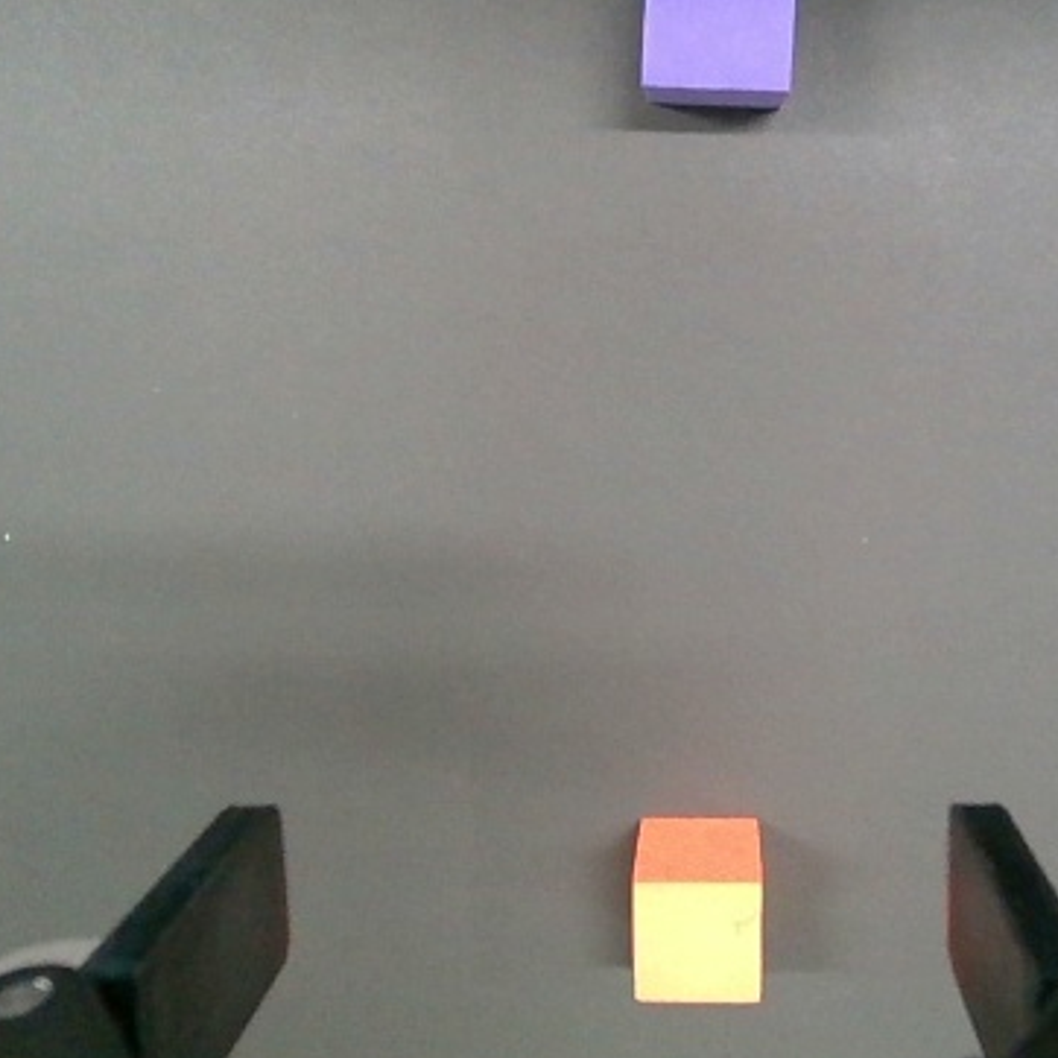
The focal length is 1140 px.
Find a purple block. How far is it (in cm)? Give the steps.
Pixel: (723, 21)
Edge pixels: (645, 19), (797, 25)
Size in the image = √((797 − 645)² + (25 − 19)²) = 152 px
Actual size ≈ 6.1 cm
Distance = focal length × actual size ÷ size in the image = 1140 × 6.1 ÷ 152 = 45.8 cm
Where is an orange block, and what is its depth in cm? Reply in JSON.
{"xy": [699, 910], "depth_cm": 52.2}
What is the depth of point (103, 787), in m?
0.588
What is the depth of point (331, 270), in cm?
53.6
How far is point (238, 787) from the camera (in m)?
0.585
